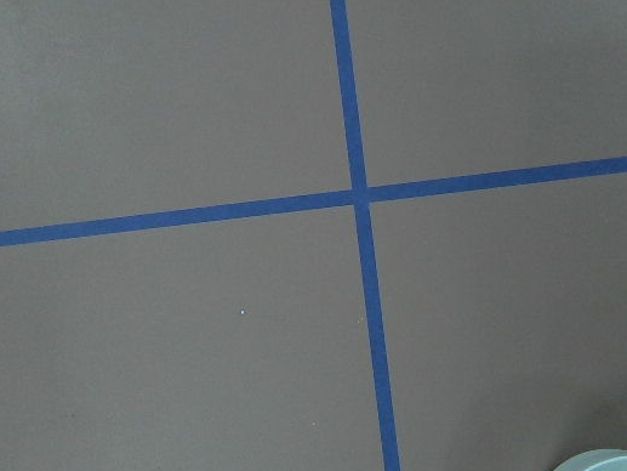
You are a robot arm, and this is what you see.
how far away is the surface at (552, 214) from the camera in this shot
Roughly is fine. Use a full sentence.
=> From the lens, the surface at (552, 214) is about 36 cm away.
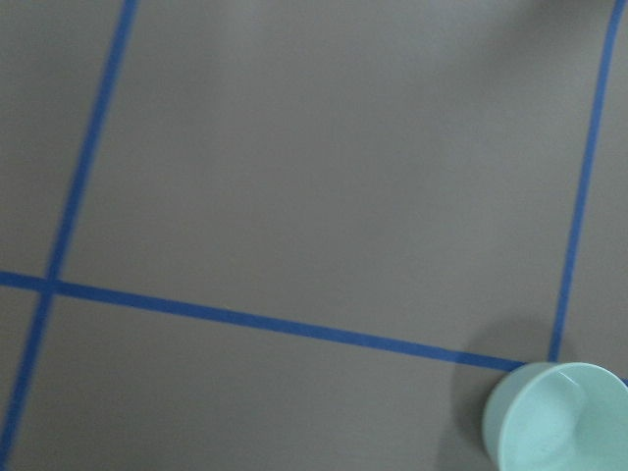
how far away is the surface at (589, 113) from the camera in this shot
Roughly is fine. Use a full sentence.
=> From the lens, the surface at (589, 113) is about 39 cm away.
